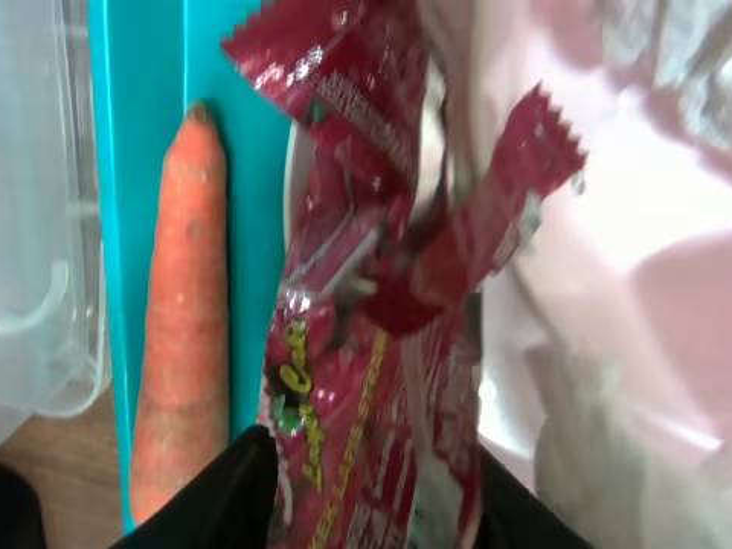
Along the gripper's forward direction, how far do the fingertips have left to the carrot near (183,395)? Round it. 0.04 metres
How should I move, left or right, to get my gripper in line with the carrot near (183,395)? left
